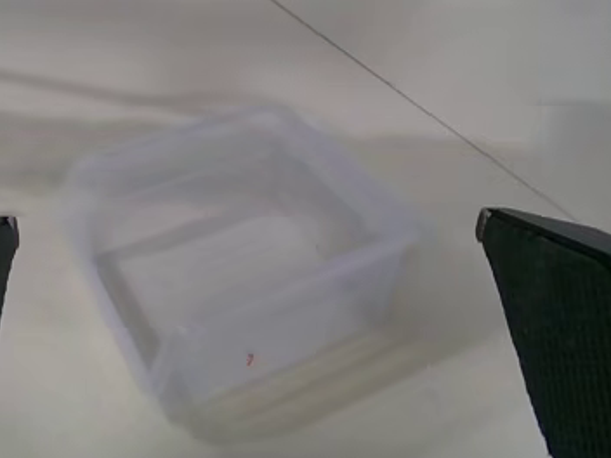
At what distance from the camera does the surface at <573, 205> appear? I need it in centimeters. Estimated at 31.8 centimeters.
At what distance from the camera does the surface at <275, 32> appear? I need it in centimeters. 44.0 centimeters, roughly.
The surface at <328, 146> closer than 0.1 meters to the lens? nope
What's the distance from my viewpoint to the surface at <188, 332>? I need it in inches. 8.8 inches or so.
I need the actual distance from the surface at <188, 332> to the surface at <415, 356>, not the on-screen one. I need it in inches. About 3.2 inches.
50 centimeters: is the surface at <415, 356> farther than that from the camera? nope
